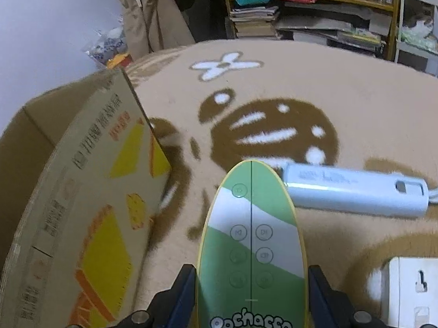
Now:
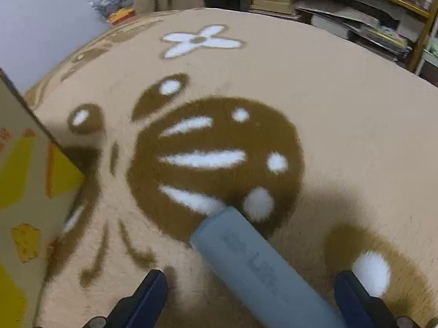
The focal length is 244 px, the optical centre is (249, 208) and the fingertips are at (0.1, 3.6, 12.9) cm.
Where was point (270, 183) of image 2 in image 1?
[318, 143]
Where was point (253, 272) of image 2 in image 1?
[329, 181]
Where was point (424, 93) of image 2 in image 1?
[402, 72]
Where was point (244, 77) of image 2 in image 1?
[274, 85]
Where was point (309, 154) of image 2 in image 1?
[335, 123]
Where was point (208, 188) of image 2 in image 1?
[278, 152]
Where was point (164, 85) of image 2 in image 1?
[216, 97]
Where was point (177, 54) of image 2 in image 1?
[212, 76]
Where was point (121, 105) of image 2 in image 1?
[185, 115]
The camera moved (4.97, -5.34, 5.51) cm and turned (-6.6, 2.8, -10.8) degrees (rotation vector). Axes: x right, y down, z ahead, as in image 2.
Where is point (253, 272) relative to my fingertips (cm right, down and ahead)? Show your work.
Match in image 1: (329, 181)
Lens distortion: small
With the camera's turn undone = (329, 181) rotated by (6.6, -2.8, 10.8) degrees = (323, 167)
Parallax in y = 167 - 272 = -105 px
Pixels from centre = 167 - 208 = -41 px
Depth = (focal length × move down - pixels from centre × move ahead) / parallax = (244 × (-5.34) - (-41) × 5.51) / (-105) = (-1302.96 - (-225.91)) / (-105) = -1077.05 / (-105) = 10.3 cm
Right of the camera = (x - centre x) × depth / focal length = (253 - 249) × 10.3 / 244 = 0.2 cm
Down from the camera = (y - centre y) × depth / focal length = (272 - 208) × 10.3 / 244 = 2.7 cm
Offset = (right, down, depth) - fingertips = (0.2, 2.7, 10.3) - (0.1, 3.6, 12.9) = (0.1, -0.9, -2.6) cm
Between the fingers? maybe
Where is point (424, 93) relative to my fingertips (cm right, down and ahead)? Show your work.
Match in image 1: (402, 72)
Lens distortion: too large to triangulate
Depth by eye ≈ 19.5 cm
Right of the camera ≈ 19.3 cm
Down from the camera ≈ -12.8 cm
Offset = (right, down, depth) - fingertips = (19.3, -12.8, 19.5) - (0.1, 3.6, 12.9) = (19.2, -16.4, 6.6) cm
Between the fingers? no
